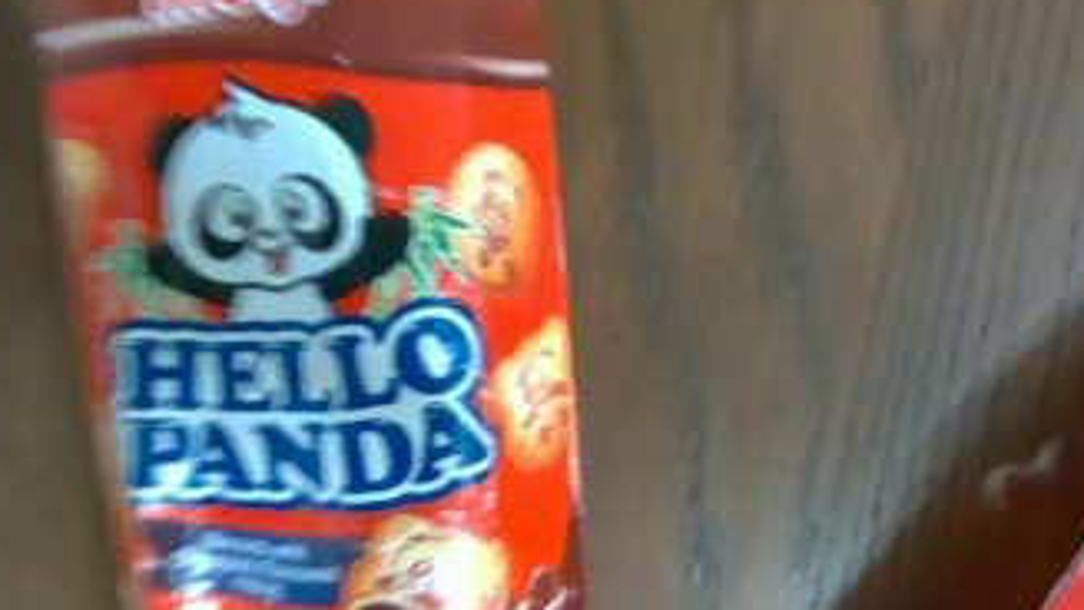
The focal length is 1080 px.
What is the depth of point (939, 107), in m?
0.168
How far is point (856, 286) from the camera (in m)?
0.177
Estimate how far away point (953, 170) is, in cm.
17.0
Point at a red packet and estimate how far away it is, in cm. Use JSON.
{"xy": [290, 44], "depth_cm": 13.7}
